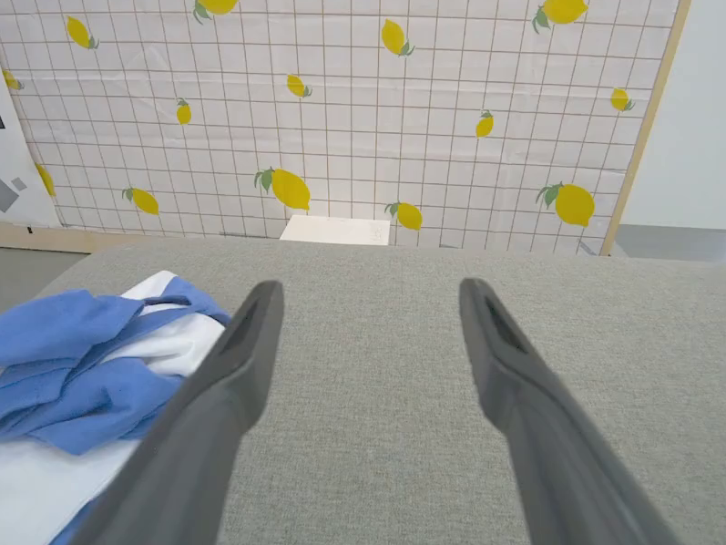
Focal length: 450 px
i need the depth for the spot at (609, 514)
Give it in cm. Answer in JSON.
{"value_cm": 5.5}
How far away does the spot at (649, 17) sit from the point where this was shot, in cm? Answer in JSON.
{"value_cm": 70.6}
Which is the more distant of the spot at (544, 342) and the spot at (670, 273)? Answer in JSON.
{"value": "spot at (670, 273)"}
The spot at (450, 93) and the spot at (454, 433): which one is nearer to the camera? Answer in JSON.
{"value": "spot at (454, 433)"}
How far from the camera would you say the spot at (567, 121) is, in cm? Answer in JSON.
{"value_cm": 80.5}
